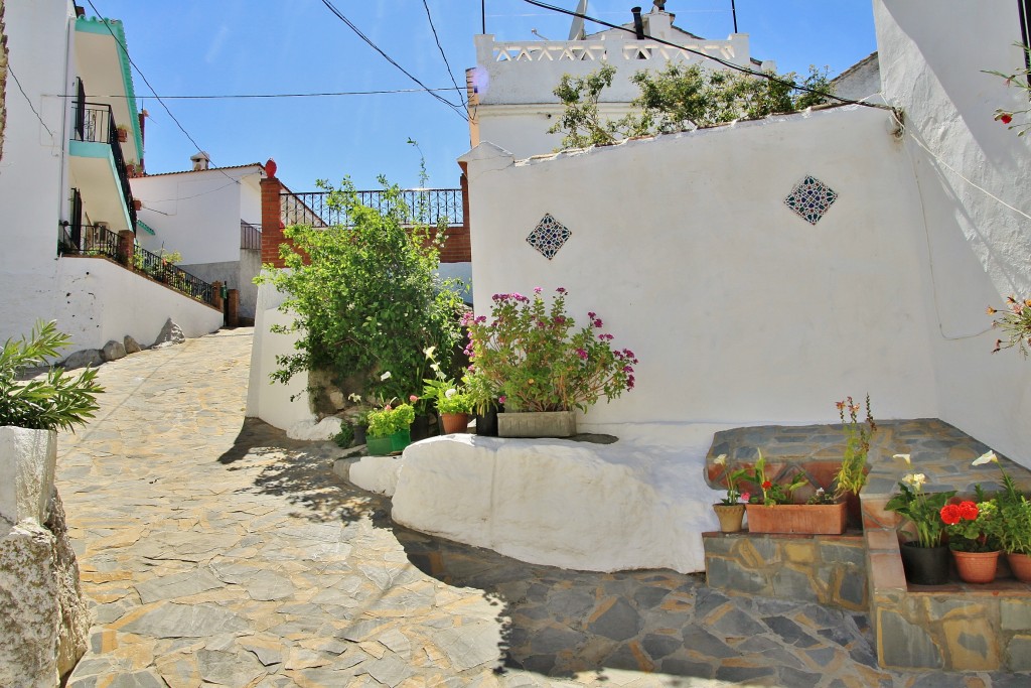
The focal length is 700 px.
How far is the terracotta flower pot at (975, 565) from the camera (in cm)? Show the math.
Edge pixels: (952, 554), (999, 554)
True size ≈ 27.4 cm
Size in the image = 999 - 952 = 47 px
Depth = focal length · true size / size in the image = 700 · 27.4 / 47 = 408.1 cm
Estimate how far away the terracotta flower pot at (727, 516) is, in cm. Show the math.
Edge pixels: (713, 509), (745, 509)
True size ≈ 23.8 cm
Size in the image = 745 - 713 = 32 px
Depth = focal length · true size / size in the image = 700 · 23.8 / 32 = 520.6 cm
